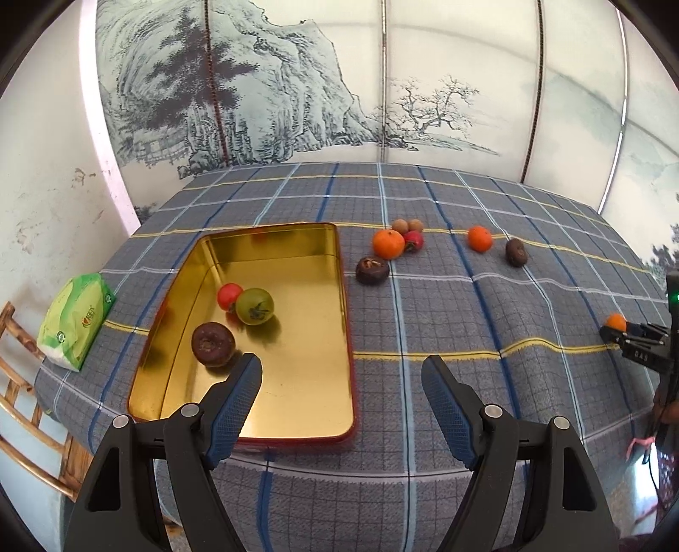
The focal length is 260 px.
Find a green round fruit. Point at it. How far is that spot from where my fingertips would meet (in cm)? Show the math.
Where the fingertips would meet: at (339, 355), depth ≈ 13.1 cm
Green round fruit: at (255, 306), depth ≈ 23.5 cm
Ahead = object depth - fingertip depth = 23.5 - 13.1 = 10.4 cm
Right of the fingertips ≈ -7.9 cm
Down from the fingertips ≈ -1.7 cm
Total distance = sqrt(ahead^2 + right^2 + down^2) = sqrt(10.4^2 + (-7.9)^2 + (-1.7)^2) = 13.2 cm
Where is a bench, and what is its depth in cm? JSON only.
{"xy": [425, 323], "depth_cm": 25.3}
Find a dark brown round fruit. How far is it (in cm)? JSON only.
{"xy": [213, 343], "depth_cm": 20.9}
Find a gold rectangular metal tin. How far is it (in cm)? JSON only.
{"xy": [297, 382], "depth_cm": 21.2}
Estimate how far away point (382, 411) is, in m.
0.190
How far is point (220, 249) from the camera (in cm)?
30.9
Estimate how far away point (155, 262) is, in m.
0.344
